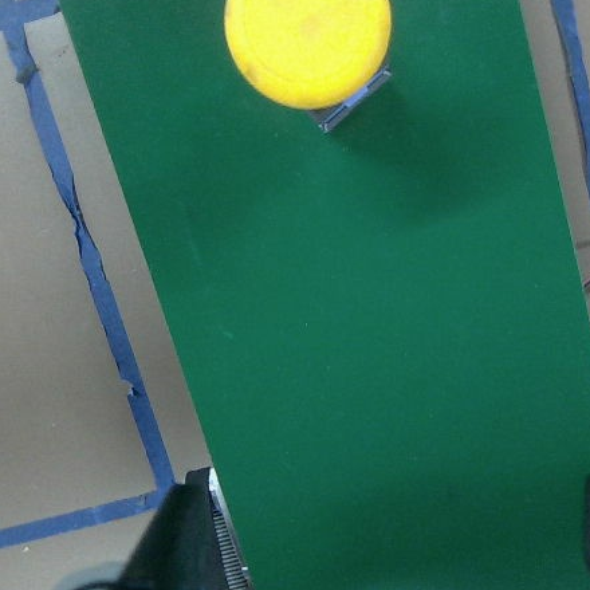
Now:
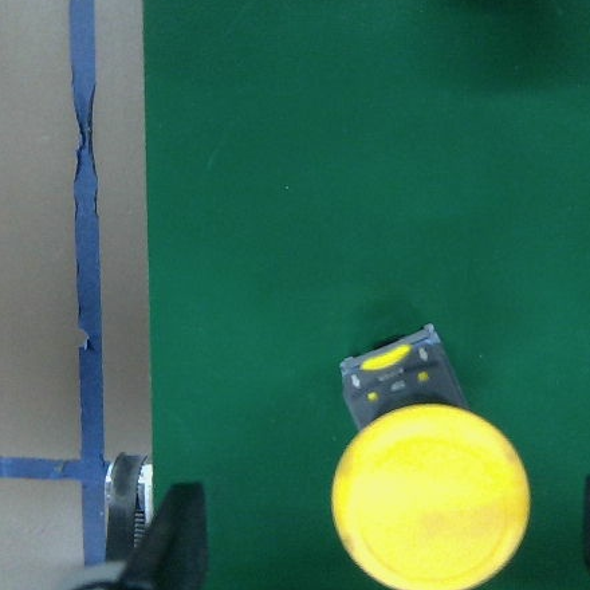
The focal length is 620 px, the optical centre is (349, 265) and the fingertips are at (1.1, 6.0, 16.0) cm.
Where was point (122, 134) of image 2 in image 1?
[107, 208]
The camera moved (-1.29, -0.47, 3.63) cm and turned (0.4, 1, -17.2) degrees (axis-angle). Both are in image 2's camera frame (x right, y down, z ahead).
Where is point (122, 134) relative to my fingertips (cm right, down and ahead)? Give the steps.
In image 1: (107, 208)
Lens distortion: small
Corrected for the turn = (107, 208) rotated by (-0.4, -1, 17.2) degrees = (122, 141)
Disparity in y = 141 - 134 = 7 px, too small to triangulate
Depth by eye ≈ 25.0 cm
Right of the camera = (x - centre x) * depth / focal length = (122 - 349) * 25.0 / 620 = -9.2 cm
Down from the camera = (y - centre y) * depth / focal length = (134 - 265) * 25.0 / 620 = -5.3 cm
From the fingertips = (right, down, depth) - fingertips = (-9.2, -5.3, 25.0) - (1.1, 6.0, 16.0) = (-10.3, -11.3, 9.0) cm
Between the fingers? no
